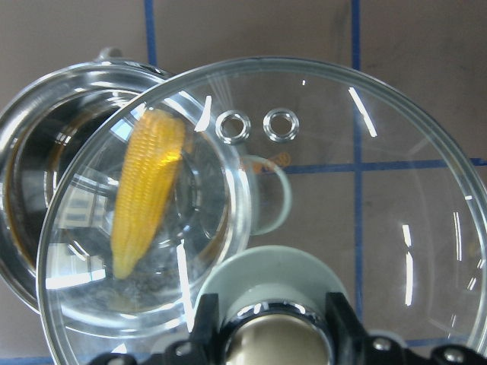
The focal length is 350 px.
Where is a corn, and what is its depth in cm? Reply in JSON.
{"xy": [153, 156], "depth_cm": 24.4}
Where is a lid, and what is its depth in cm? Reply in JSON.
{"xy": [303, 155], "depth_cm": 41.5}
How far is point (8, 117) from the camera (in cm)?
29.4
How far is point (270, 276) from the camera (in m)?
0.149
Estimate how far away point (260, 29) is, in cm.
41.6
